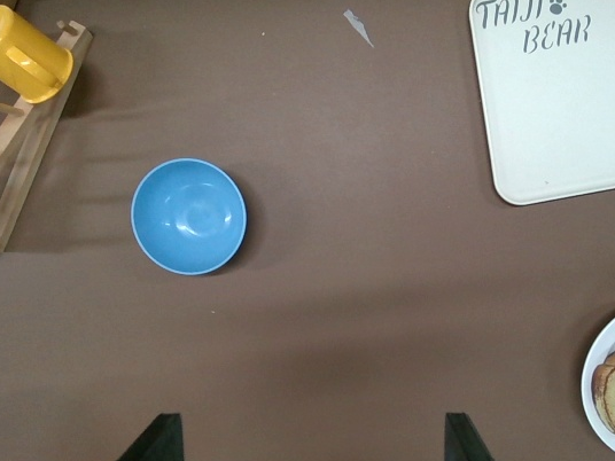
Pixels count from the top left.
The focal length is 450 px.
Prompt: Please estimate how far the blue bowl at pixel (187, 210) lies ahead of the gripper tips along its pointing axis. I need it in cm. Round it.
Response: ~40 cm

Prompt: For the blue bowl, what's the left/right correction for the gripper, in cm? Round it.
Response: left 18 cm

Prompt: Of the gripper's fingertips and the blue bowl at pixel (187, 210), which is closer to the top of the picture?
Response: the blue bowl at pixel (187, 210)

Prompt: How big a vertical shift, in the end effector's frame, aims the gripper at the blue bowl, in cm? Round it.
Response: up 8 cm

